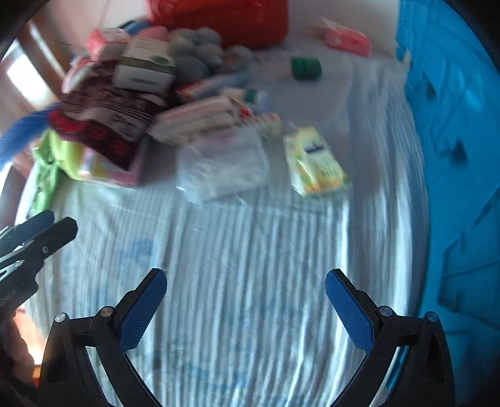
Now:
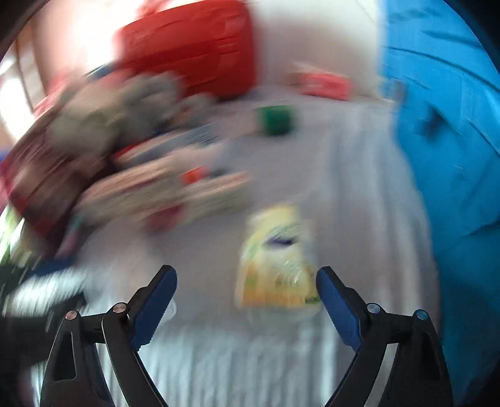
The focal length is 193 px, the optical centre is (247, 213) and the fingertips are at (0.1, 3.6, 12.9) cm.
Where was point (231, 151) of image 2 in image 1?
[268, 91]
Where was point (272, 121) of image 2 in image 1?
[301, 69]
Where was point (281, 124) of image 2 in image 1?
[309, 72]
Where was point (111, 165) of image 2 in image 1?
[172, 100]
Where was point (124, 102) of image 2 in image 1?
[181, 49]
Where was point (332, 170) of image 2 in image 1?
[349, 110]
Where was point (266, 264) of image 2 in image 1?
[311, 163]
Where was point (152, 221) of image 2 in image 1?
[213, 142]
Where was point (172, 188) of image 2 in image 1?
[229, 119]
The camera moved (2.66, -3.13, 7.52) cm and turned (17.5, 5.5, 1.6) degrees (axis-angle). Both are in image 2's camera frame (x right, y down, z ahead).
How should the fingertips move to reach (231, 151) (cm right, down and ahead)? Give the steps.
Match in image 1: (268, 91)
Lens distortion: too large to triangulate
Estimated depth: about 24.3 cm
Right of the camera: about -2.2 cm
Down from the camera: about -8.1 cm
Offset = (right, down, depth) - fingertips = (-2.2, -8.1, 24.3) - (0.1, 3.6, 12.9) = (-2.3, -11.7, 11.4) cm
Between the fingers? no
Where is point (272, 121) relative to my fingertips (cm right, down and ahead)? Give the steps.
Match in image 1: (301, 69)
Lens distortion: too large to triangulate
Estimated depth: about 24.0 cm
Right of the camera: about 3.4 cm
Down from the camera: about -12.4 cm
Offset = (right, down, depth) - fingertips = (3.4, -12.4, 24.0) - (0.1, 3.6, 12.9) = (3.3, -16.0, 11.1) cm
Between the fingers? no
